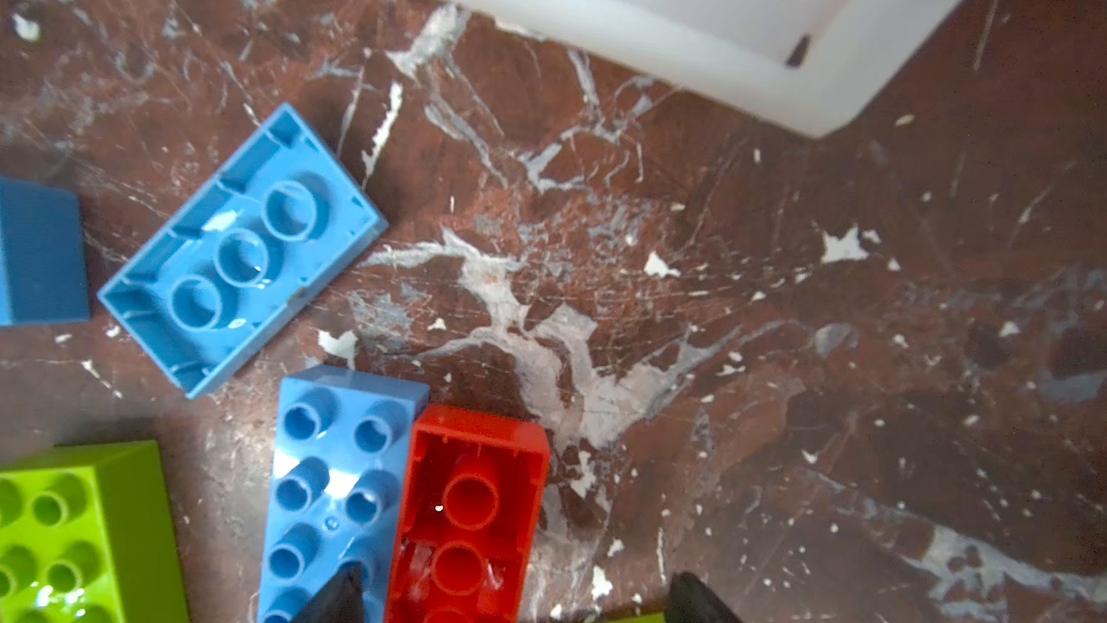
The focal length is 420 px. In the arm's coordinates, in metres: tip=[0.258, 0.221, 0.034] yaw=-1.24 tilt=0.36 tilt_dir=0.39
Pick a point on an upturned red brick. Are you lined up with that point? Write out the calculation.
Upturned red brick: pixel (465, 543)
Spot straight below the gripper: (504, 579)
Gap right in the picture ≈ -0.010 m
Gap up in the picture ≈ 0.009 m
Picture right, in the arm's axes = (cos(yaw), sin(yaw)) = (cos(-1.24), sin(-1.24)) = (0.325, -0.946)
Picture up, in the arm's axes = (-sin(yaw), cos(yaw)) = (0.946, 0.325)
Move = gap right * picture right + gap up * picture up = -0.010 * (0.325, -0.946) + 0.009 * (0.946, 0.325) = (0.005, 0.012) m
Goal = tip + move = (0.258, 0.221) + (0.005, 0.012) = (0.263, 0.233) m
Distance to move = sqrt(0.005^2 + 0.012^2) = 0.013 m
Lined up (within 0.02 m)? 0.013 < 0.02, so yes
